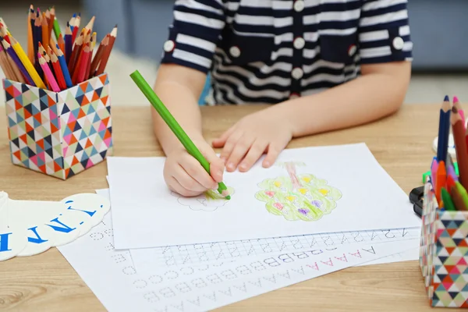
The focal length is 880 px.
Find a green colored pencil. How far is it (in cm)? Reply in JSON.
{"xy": [174, 125], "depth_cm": 106.3}
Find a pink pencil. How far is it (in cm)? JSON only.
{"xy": [48, 73], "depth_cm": 106.3}
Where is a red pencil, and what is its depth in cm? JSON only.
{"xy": [107, 52], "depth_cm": 110.3}
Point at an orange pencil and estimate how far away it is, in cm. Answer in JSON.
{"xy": [30, 34], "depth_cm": 110.3}
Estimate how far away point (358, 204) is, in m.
1.057
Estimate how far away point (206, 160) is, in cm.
108.0
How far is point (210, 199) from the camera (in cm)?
106.9
